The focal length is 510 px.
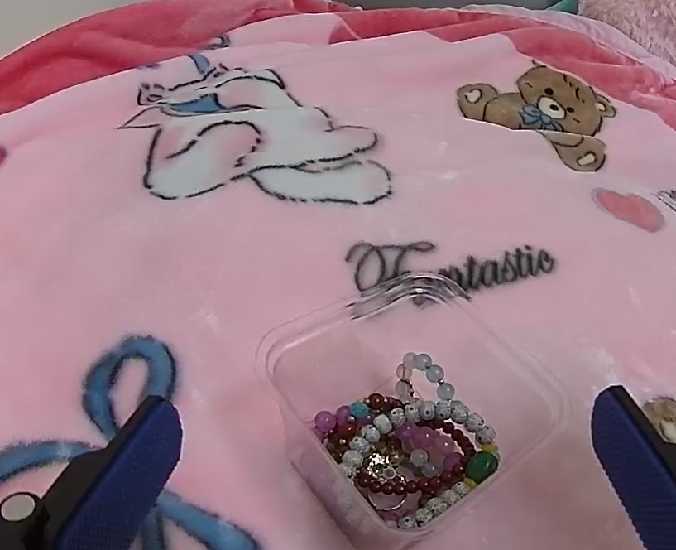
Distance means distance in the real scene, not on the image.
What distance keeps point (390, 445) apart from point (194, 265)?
5.91 inches

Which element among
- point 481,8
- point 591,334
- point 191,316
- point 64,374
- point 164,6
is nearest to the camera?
point 64,374

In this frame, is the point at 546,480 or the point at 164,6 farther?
the point at 164,6

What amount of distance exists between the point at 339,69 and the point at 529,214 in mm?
271

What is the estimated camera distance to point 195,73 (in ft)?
1.567

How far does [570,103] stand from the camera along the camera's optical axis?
57.3 cm

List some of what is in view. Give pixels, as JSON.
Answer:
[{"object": "clear plastic box", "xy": [306, 344]}]

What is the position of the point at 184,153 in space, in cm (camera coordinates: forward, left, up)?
(35.7, 11.5, 8.8)

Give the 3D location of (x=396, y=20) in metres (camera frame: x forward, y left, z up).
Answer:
(0.665, -0.078, 0.366)

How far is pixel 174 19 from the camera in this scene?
0.543 m

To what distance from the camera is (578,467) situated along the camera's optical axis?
9.10 inches

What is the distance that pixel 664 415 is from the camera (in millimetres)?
261

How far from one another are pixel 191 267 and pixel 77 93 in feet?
0.808

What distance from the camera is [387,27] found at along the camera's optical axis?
2.167 feet

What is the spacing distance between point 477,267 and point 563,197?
0.155 meters

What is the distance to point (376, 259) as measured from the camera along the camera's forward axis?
316 mm

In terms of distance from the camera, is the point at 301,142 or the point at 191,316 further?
the point at 301,142

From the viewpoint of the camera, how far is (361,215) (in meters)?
0.340
